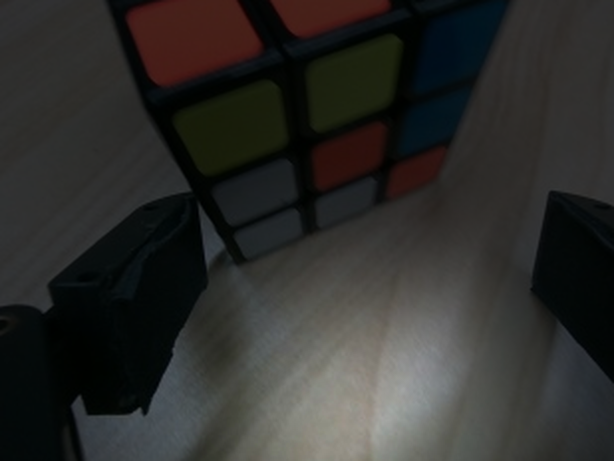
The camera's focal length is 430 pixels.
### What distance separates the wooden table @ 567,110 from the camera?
The distance between the camera and the wooden table @ 567,110 comes out to 11.8 centimetres.

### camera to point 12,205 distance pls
In camera coordinates, point 12,205 has a depth of 11.5 centimetres.

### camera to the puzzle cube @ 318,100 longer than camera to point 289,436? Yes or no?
no

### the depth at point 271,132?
The image puts point 271,132 at a depth of 6.4 centimetres.

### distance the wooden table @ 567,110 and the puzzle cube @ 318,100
Between the wooden table @ 567,110 and the puzzle cube @ 318,100, the distance is 9.0 centimetres.

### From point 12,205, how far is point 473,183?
Measured in 3D, the distance from point 12,205 to point 473,183 is 11.8 centimetres.

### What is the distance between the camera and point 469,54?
Judging by eye, point 469,54 is 7.1 centimetres from the camera.

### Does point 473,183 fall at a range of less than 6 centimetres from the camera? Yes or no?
no

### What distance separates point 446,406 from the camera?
The distance between the camera and point 446,406 comes out to 8.8 centimetres.

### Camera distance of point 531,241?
Seen from the camera, point 531,241 lies at a depth of 10.2 centimetres.

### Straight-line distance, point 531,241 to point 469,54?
The distance from point 531,241 to point 469,54 is 5.3 centimetres.

